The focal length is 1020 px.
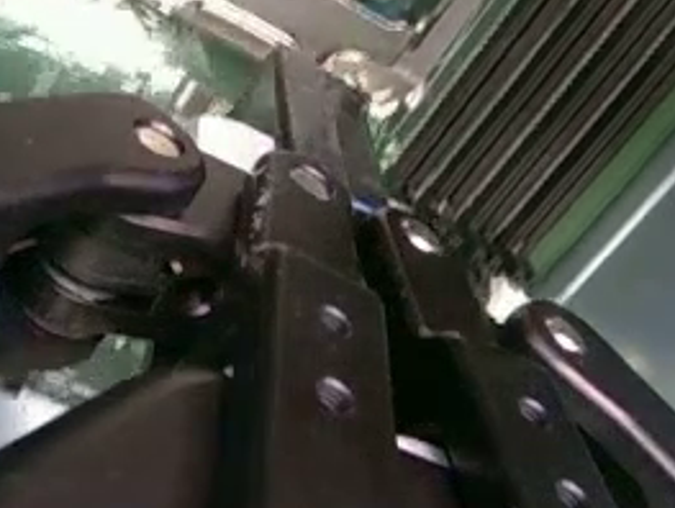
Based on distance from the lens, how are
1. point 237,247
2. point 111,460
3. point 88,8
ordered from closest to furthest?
point 111,460 < point 237,247 < point 88,8

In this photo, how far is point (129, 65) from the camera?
0.657 ft

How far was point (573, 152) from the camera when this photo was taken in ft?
0.727

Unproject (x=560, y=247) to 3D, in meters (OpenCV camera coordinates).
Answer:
(0.049, -0.002, 0.234)

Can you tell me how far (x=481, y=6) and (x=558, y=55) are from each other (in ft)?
0.065

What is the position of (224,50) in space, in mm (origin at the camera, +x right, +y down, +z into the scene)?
(-23, -41, 201)

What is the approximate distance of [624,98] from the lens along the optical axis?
21.5cm

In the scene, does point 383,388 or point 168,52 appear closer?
point 383,388

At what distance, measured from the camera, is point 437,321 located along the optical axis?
112 millimetres

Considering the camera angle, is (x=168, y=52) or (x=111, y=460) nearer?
(x=111, y=460)

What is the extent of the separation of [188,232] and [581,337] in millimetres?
50

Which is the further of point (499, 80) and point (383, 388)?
point (499, 80)

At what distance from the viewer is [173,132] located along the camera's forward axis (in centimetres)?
11.5

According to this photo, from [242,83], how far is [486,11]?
0.050 m

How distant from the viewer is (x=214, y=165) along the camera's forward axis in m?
0.125

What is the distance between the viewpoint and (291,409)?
0.080m

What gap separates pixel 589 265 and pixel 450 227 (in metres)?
0.034

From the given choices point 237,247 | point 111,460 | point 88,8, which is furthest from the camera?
point 88,8

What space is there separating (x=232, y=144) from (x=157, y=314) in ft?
0.107

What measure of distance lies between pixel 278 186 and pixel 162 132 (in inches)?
0.59

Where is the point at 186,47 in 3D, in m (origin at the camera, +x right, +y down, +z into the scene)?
(-0.030, -0.041, 0.199)

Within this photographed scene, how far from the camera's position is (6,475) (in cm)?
6.9

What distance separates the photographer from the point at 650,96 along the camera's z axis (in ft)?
0.706
